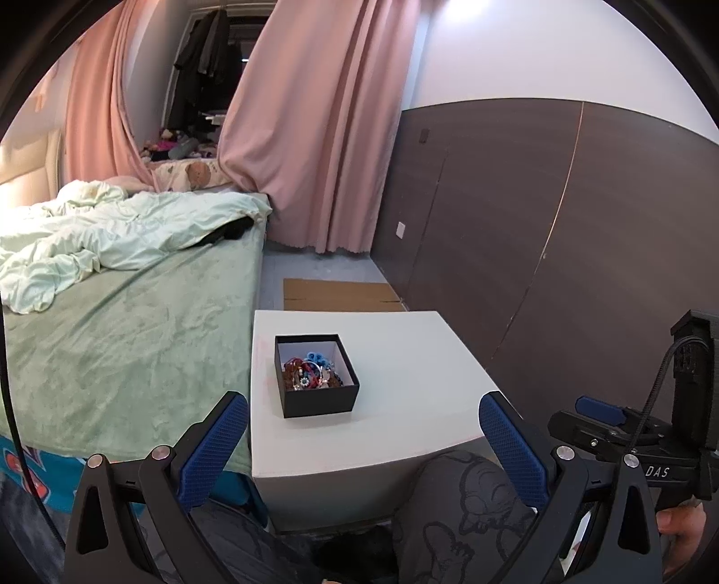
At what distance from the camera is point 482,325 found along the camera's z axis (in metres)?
0.99

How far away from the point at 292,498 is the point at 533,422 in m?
0.76

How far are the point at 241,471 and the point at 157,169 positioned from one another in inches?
80.34

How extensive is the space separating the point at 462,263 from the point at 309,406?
97.4 cm

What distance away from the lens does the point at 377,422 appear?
38.4 centimetres

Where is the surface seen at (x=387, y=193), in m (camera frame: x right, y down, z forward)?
(0.183, -0.851, 1.849)

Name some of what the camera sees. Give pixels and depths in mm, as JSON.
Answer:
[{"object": "black box", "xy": [317, 375], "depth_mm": 388}]

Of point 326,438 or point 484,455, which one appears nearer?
point 326,438

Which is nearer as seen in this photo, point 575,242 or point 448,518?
point 448,518

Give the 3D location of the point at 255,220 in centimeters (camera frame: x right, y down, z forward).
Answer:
(-42.7, -37.1, 101.5)

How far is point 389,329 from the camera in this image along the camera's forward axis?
1.955 feet

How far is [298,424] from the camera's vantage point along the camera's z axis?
1.158 feet

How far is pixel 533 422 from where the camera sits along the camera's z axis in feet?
2.34

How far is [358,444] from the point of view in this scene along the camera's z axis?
0.34 m

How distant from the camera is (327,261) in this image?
1.98 metres

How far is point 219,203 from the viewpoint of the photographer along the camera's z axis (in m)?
0.88

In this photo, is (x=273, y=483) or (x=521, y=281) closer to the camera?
(x=273, y=483)

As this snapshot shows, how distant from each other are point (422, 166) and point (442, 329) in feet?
3.82
